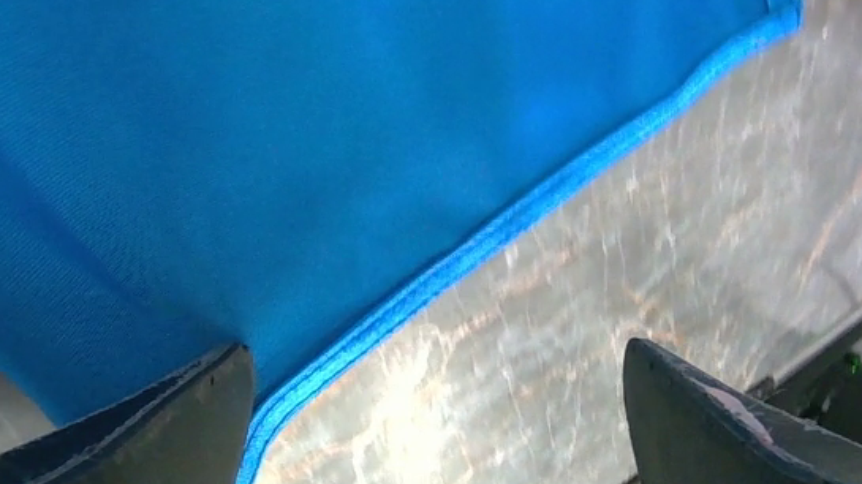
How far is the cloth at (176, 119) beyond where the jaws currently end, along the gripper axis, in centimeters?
1.7
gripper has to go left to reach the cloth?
Yes.
